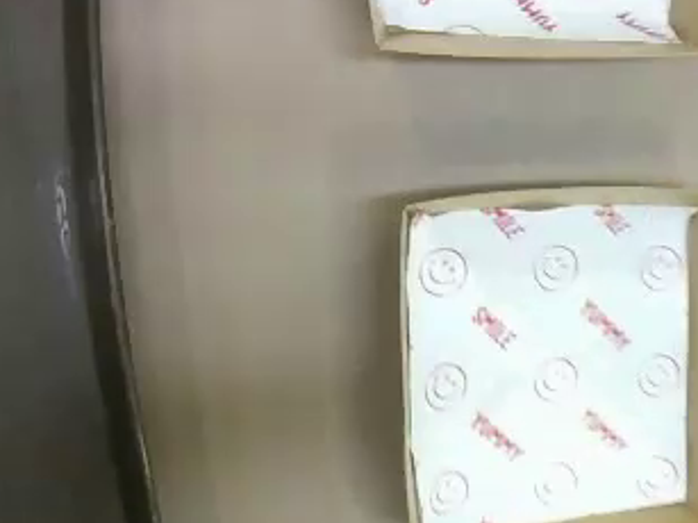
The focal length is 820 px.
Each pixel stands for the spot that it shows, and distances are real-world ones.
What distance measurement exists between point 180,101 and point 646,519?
249 millimetres

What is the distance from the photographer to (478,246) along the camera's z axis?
0.978 feet

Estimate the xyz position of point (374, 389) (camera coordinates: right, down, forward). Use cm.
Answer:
(0.9, 4.7, 30.3)

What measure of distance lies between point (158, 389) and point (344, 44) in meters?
0.141

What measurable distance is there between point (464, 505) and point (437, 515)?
1.1 centimetres

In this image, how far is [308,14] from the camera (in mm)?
285

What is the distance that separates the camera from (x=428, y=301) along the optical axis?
299 mm

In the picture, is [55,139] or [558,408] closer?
[55,139]

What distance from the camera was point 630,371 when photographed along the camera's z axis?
312 millimetres

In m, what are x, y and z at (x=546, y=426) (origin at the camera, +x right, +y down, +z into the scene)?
(0.077, 0.064, 0.312)

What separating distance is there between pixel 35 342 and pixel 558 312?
0.196 meters

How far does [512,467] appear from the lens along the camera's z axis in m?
0.312

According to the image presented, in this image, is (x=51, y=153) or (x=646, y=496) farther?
(x=646, y=496)

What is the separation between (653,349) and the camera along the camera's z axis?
0.312 m

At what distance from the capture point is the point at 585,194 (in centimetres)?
28.3

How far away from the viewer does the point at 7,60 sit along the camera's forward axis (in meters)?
0.273
